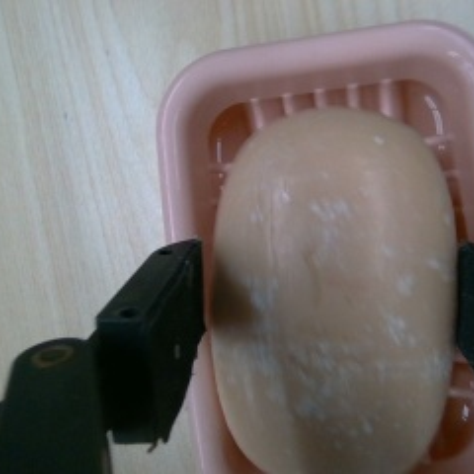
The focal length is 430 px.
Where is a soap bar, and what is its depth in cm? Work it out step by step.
Location: (334, 291)
Edges: (212, 291), (455, 291)
Span in the image = 455 - 212 = 243 px
Physical span ≈ 4.6 cm
Depth = focal length * physical span / span in the image = 430 * 4.6 / 243 = 8.1 cm
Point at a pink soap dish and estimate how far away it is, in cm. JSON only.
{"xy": [407, 70], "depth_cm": 10.3}
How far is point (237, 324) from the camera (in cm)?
7.9
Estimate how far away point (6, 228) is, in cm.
14.8
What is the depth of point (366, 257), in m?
0.074
